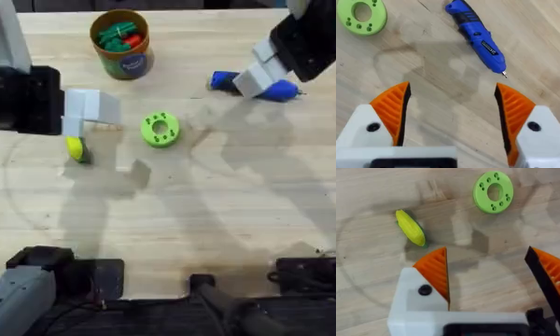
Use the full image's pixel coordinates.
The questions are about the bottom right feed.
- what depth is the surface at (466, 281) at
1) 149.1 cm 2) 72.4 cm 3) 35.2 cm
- 3
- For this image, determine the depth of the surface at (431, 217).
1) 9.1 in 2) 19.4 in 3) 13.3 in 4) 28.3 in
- 3
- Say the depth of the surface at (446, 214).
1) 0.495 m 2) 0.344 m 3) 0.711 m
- 2
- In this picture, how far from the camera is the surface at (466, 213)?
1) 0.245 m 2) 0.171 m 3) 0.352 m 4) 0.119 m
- 3
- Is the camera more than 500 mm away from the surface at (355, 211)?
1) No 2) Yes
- 1
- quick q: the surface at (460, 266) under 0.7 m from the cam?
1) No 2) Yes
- 2
